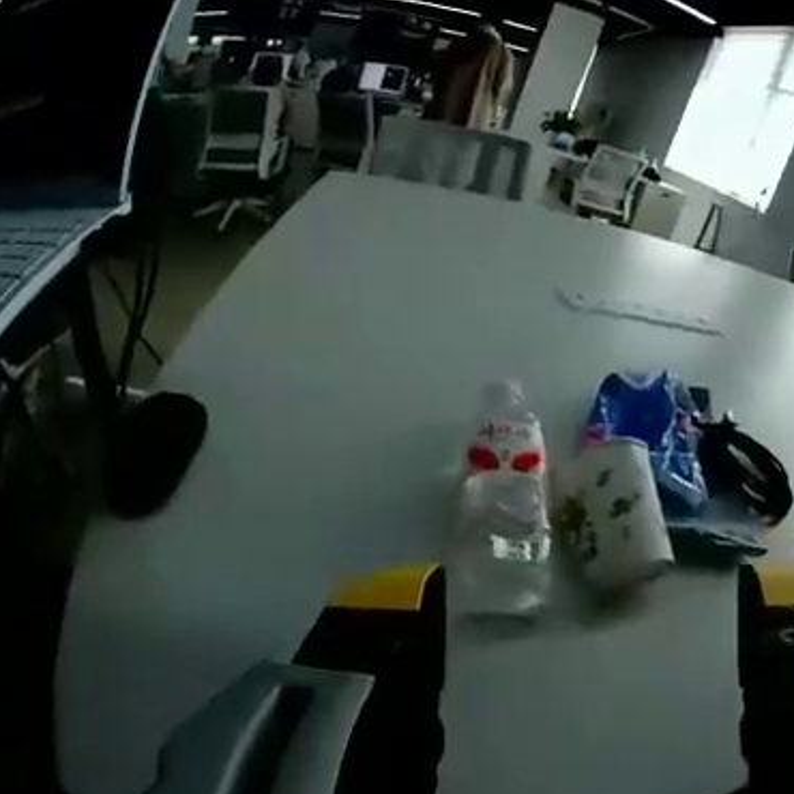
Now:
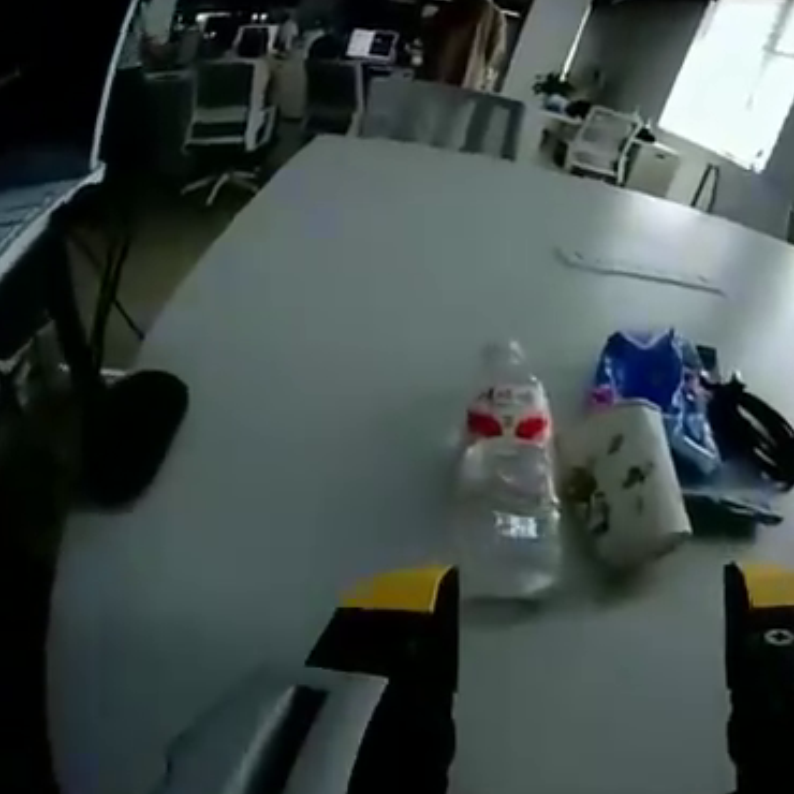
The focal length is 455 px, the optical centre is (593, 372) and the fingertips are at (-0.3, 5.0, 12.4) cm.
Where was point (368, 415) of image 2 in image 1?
[374, 444]
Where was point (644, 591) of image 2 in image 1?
[636, 611]
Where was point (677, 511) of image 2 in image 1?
[660, 541]
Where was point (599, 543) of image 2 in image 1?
[587, 568]
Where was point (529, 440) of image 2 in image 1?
[525, 473]
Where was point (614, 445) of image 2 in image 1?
[603, 478]
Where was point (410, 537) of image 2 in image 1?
[410, 556]
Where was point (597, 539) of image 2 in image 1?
[585, 564]
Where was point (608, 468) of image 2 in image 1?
[596, 500]
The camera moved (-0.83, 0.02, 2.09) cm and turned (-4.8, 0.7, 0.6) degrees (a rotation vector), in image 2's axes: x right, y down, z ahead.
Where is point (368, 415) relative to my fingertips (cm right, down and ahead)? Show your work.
In image 1: (374, 444)
Lens distortion: too large to triangulate
Depth ≈ 27.1 cm
Right of the camera ≈ -14.8 cm
Down from the camera ≈ 2.8 cm
Offset = (right, down, depth) - fingertips = (-14.8, 2.8, 27.1) - (-0.3, 5.0, 12.4) = (-14.5, -2.2, 14.7) cm
Would the fingertips close on that exact spot? no
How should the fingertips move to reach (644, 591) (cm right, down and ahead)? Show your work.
In image 1: (636, 611)
Lens distortion: too large to triangulate
Depth ≈ 24.0 cm
Right of the camera ≈ 3.0 cm
Down from the camera ≈ 12.7 cm
Offset = (right, down, depth) - fingertips = (3.0, 12.7, 24.0) - (-0.3, 5.0, 12.4) = (3.3, 7.7, 11.6) cm
Would the fingertips close on that exact spot? no
